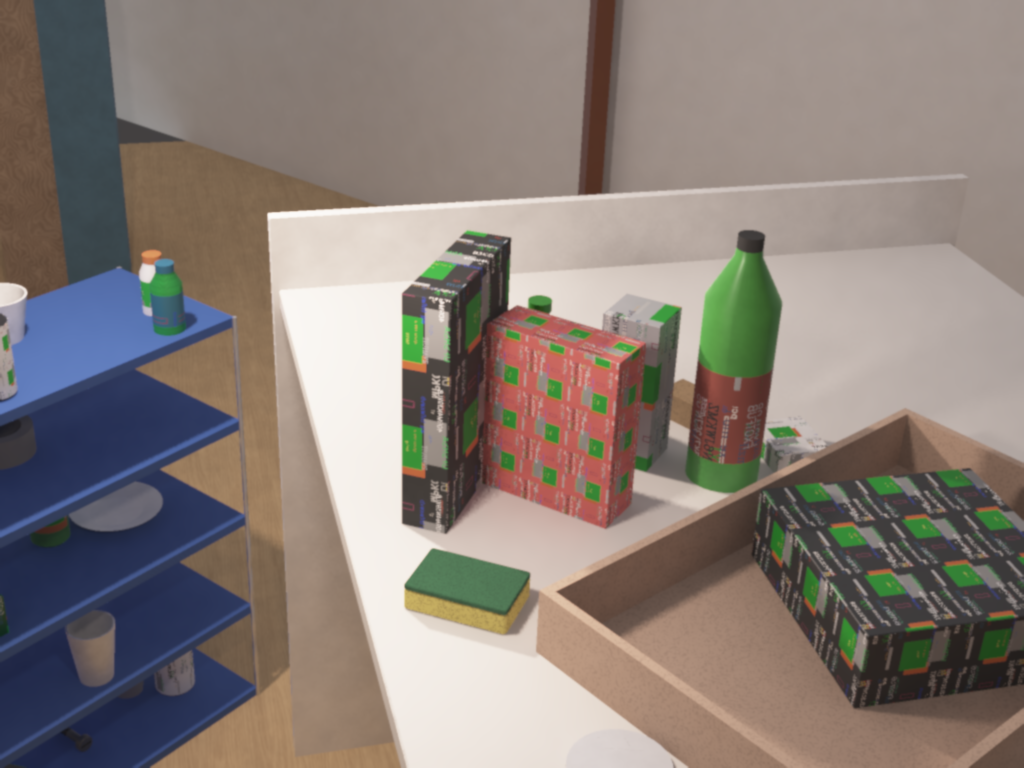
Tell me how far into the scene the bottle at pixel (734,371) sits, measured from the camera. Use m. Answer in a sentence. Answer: The camera sees the bottle at pixel (734,371) at a depth of 1.57 metres.
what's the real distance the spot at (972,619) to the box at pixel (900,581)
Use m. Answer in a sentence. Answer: The segment joining the spot at (972,619) and the box at pixel (900,581) has a length of 0.08 metres.
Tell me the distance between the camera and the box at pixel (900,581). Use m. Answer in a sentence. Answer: The box at pixel (900,581) is at a depth of 1.35 metres.
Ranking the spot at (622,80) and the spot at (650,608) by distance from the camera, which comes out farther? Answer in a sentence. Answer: Ranking the spot at (622,80) and the spot at (650,608) by depth, the farther comes out as the spot at (622,80).
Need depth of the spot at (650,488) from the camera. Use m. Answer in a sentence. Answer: In this image, the depth of the spot at (650,488) is roughly 1.65 metres.
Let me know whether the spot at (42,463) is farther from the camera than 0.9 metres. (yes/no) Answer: yes
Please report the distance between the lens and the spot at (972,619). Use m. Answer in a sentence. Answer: In camera coordinates, the spot at (972,619) has a depth of 1.30 metres.
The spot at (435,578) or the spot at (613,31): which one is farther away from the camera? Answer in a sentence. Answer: Checking the spot at (435,578) against the spot at (613,31), the farther from the camera turns out to be the spot at (613,31).
